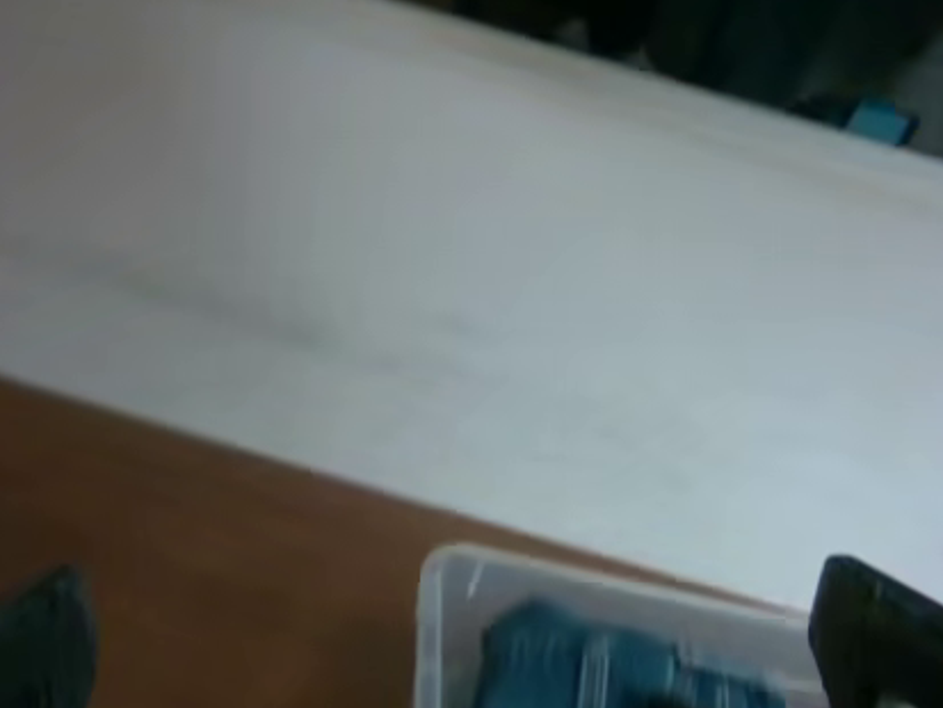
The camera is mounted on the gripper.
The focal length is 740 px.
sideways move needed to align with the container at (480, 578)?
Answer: Estimate: 11 millimeters to the right.
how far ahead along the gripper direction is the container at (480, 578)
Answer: 232 millimeters forward.
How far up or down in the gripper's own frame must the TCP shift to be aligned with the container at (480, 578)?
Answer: Shift 221 millimeters down.
